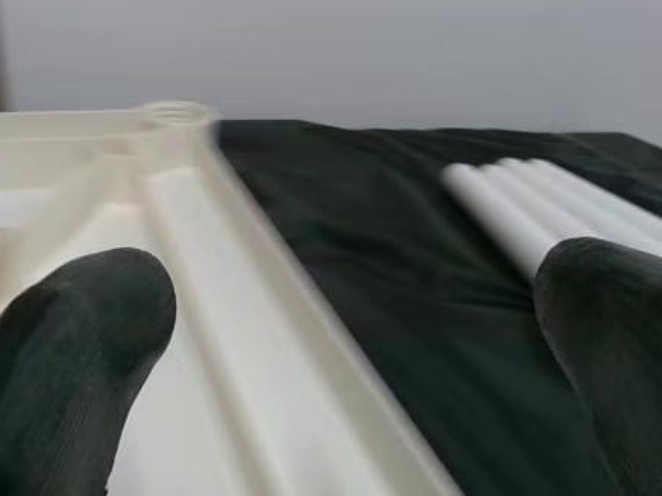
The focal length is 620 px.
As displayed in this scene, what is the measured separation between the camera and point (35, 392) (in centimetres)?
6.1

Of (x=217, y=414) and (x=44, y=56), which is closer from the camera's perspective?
(x=217, y=414)

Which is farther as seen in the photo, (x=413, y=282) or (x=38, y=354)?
(x=413, y=282)

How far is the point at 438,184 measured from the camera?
19.95 inches

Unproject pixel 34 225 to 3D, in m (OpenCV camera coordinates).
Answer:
(-0.157, -0.012, 0.322)

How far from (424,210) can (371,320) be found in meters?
0.156

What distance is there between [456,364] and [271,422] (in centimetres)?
10.8

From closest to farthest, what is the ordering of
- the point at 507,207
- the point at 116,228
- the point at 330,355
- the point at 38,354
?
1. the point at 38,354
2. the point at 330,355
3. the point at 116,228
4. the point at 507,207

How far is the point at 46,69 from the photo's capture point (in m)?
0.508

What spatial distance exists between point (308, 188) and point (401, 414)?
0.731ft

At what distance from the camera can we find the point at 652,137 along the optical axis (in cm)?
84.1

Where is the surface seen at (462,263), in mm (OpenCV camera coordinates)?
(84, 10, 399)

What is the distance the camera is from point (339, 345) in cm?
26.5

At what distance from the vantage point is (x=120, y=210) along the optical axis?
1.230ft

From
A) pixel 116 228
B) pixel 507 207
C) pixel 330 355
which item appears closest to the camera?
pixel 330 355

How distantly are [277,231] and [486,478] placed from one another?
7.91 inches

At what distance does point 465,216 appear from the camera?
463 mm

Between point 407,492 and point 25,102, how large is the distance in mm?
468

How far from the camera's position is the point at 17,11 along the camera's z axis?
47.6 centimetres

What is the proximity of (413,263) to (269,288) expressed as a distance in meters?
0.118

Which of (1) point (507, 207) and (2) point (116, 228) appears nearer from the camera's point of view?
(2) point (116, 228)

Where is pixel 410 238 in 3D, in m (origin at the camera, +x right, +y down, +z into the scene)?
(0.053, -0.006, 0.416)

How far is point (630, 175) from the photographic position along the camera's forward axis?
614mm
